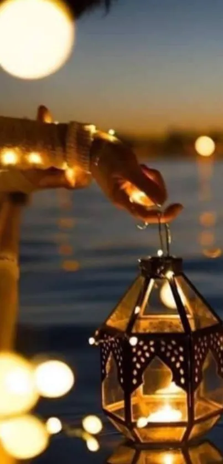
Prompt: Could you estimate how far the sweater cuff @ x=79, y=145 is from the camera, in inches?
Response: 71.2

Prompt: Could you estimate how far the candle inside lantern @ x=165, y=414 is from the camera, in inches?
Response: 71.4

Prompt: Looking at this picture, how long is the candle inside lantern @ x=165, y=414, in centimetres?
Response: 4.7

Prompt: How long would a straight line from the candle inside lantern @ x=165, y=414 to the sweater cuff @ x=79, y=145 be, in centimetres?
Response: 38.8

